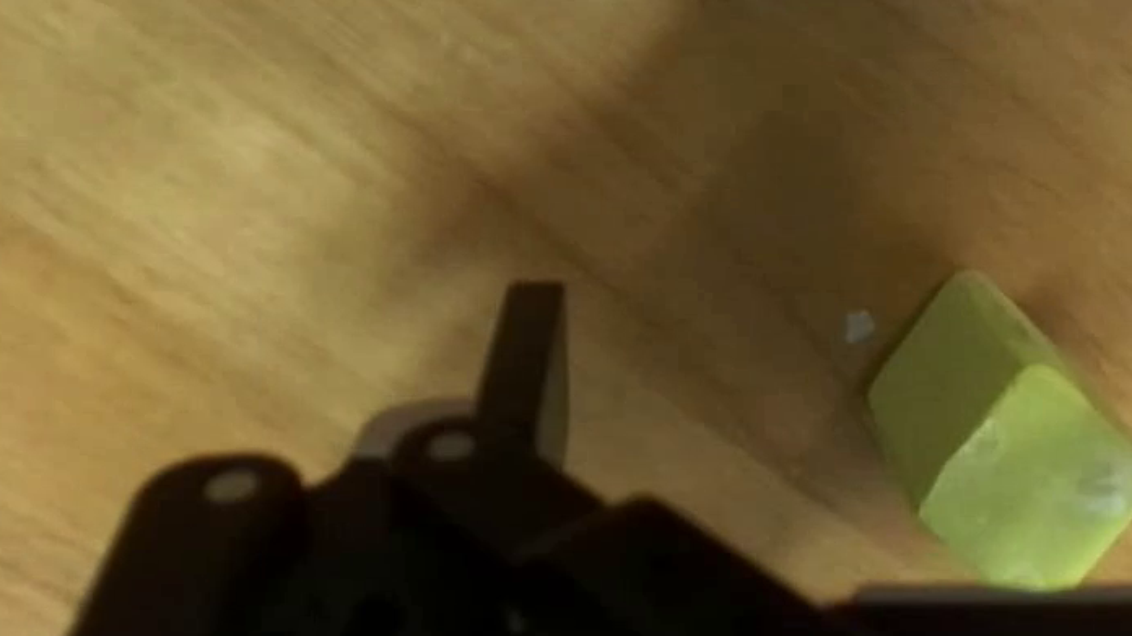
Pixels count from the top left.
- From this photo, how wide is the yellow block at [1012, 439] in m?
- roughly 0.028 m
- How long is the yellow block at [1012, 439] in m?
- around 0.042 m
- What is the depth value of the yellow block at [1012, 439] in m?
- Looks like 0.157 m.
